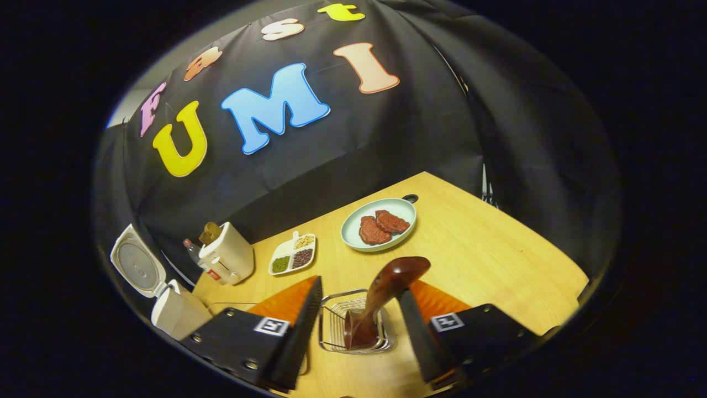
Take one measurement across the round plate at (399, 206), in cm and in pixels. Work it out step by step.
Physical size ≈ 20.4 cm
Edges: (341, 237), (416, 213)
Size in pixels = sqrt((416 - 341)^2 + (237 - 213)^2) = 79 px
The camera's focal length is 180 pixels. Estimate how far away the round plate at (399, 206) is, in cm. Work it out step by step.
Depth = focal length * physical size / size in pixels = 180 * 20.4 / 79 = 46.5 cm
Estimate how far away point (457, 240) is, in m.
0.31
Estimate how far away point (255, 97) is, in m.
0.45
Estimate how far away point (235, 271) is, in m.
0.43
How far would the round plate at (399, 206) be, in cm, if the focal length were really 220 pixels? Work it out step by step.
Depth = focal length * physical size / size in pixels = 220 * 20.4 / 79 = 56.8 cm
